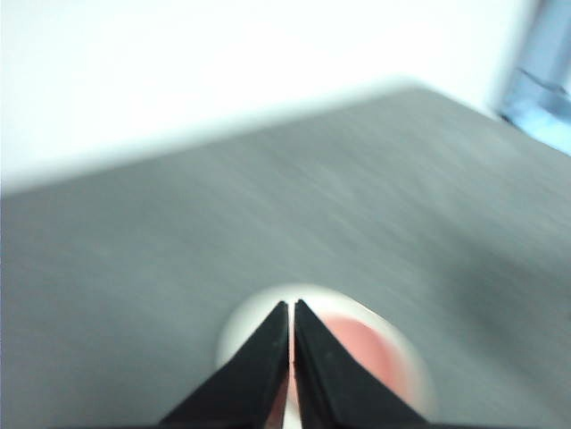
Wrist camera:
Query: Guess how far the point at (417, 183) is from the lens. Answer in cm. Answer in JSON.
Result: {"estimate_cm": 77.9}
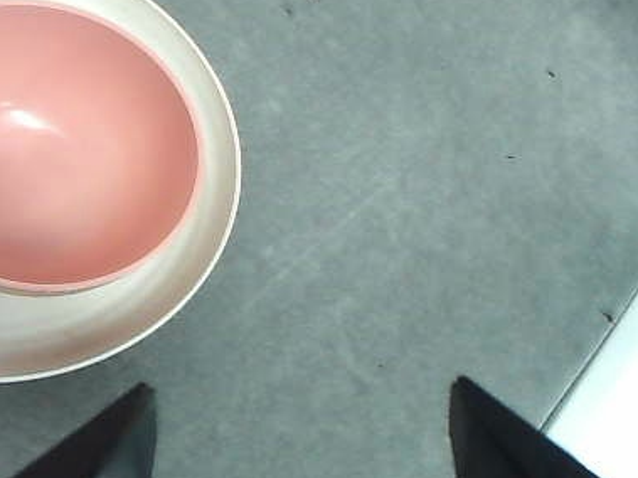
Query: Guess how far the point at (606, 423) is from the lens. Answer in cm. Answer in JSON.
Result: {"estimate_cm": 41.4}
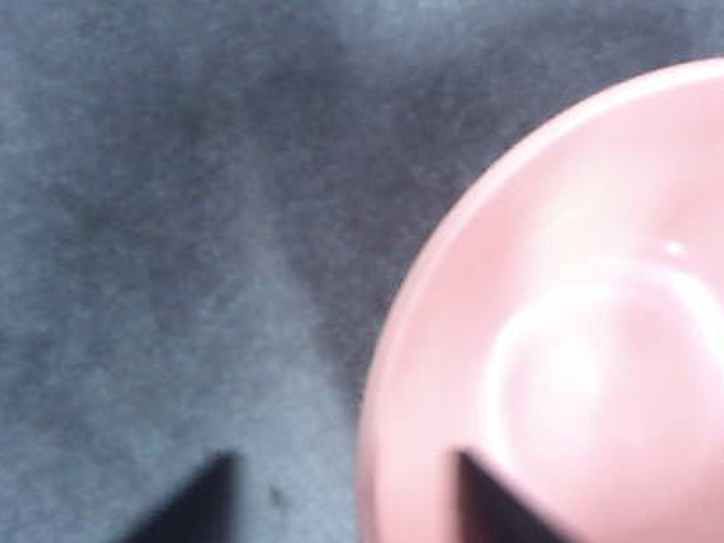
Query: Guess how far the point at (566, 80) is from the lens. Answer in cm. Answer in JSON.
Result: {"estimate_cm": 17.3}
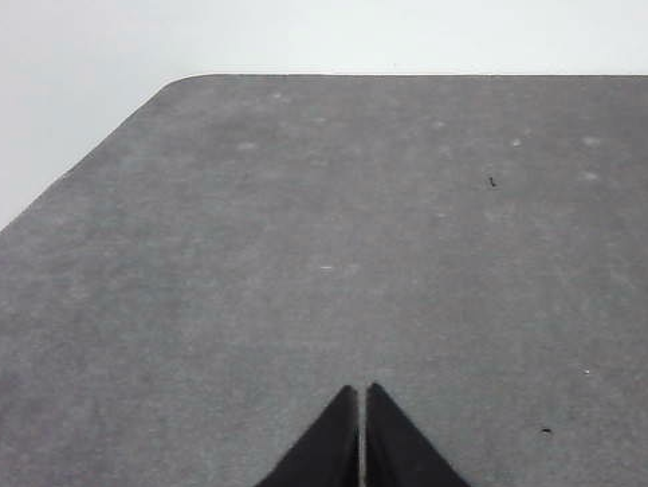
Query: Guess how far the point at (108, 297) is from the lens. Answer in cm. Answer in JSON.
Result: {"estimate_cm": 35.9}
